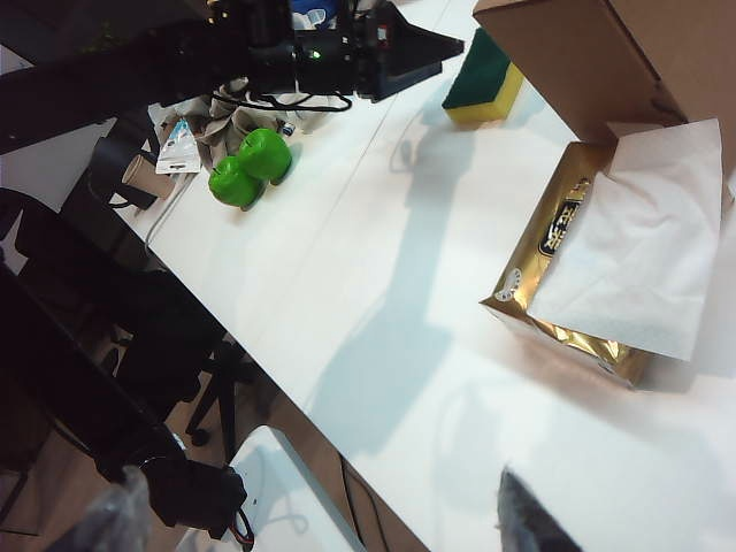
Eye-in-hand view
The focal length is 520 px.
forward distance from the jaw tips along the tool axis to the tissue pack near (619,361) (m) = 0.165
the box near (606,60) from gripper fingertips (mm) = 269
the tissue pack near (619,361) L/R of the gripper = right
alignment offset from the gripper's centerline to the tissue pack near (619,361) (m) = 0.142 right, 0.113 down
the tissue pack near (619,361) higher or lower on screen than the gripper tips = higher
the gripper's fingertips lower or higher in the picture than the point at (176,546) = higher
